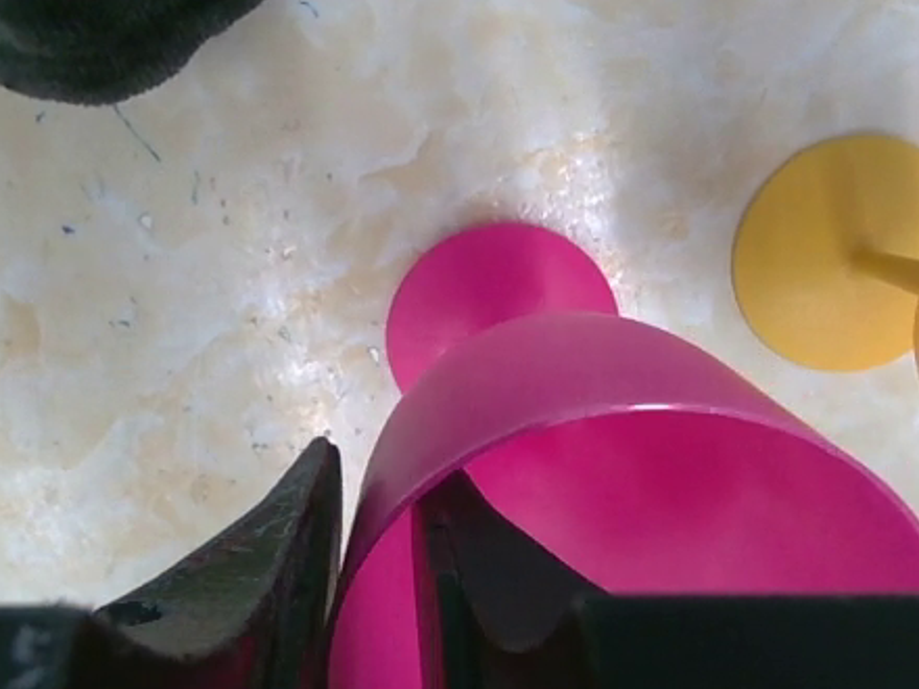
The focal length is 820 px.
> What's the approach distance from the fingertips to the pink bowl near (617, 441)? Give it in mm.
Along where the gripper points, the separation between its tips and the pink bowl near (617, 441) is 20 millimetres.
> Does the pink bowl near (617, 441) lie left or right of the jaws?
To line up with the pink bowl near (617, 441), the gripper must shift right.
